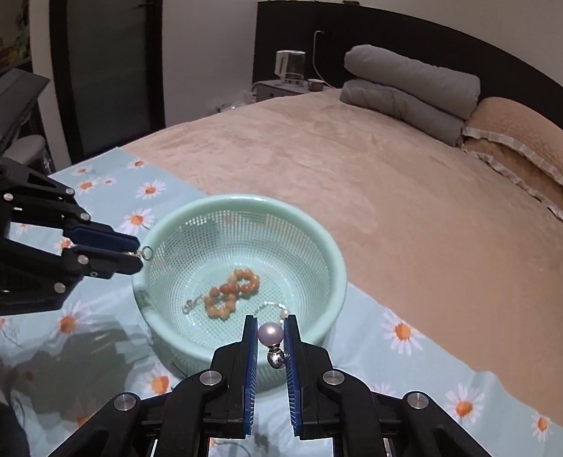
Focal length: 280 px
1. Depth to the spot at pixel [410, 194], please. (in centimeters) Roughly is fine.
About 57 centimeters
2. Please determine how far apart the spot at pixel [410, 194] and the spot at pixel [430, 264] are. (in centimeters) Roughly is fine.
About 22 centimeters
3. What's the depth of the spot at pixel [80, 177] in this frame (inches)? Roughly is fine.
About 20 inches
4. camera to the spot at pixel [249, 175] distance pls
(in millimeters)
About 549 millimeters
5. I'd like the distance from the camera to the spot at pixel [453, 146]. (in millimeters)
About 1008 millimeters
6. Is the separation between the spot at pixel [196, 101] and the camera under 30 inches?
No
